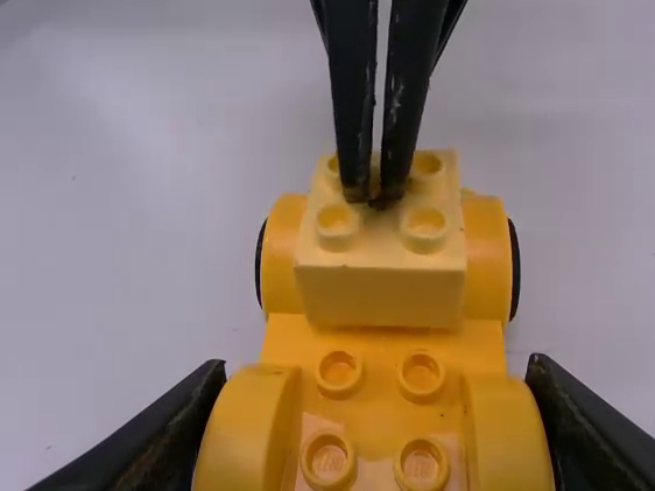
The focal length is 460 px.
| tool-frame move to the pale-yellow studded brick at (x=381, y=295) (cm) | 0 right / 2 up / 0 forward |
